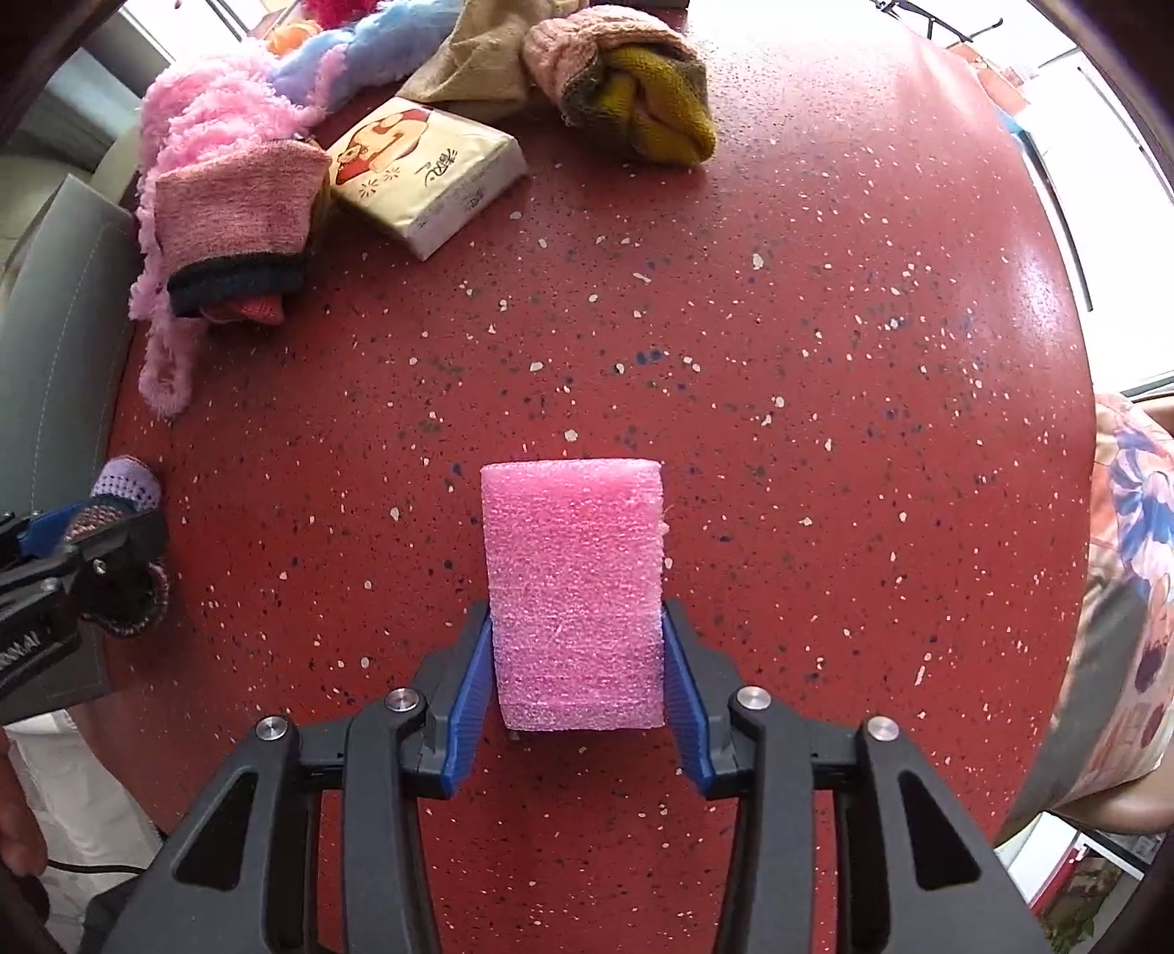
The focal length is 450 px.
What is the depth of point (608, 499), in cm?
10.4
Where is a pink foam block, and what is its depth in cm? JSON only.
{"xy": [572, 531], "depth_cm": 10.4}
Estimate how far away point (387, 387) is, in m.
0.13
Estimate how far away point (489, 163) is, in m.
0.11
